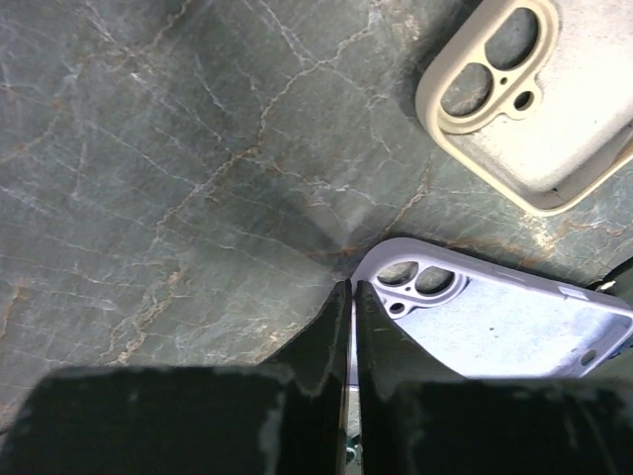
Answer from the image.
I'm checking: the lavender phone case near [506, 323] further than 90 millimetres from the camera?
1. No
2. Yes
2. Yes
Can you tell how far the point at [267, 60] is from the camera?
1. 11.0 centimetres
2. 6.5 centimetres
1. 11.0 centimetres
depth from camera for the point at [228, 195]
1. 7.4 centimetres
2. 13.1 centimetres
2. 13.1 centimetres
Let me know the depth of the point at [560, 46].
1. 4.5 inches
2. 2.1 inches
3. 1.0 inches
1. 4.5 inches
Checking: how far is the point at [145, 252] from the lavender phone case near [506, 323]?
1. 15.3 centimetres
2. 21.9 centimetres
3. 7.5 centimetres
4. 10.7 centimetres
1. 15.3 centimetres
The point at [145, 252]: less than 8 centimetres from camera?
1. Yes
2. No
2. No
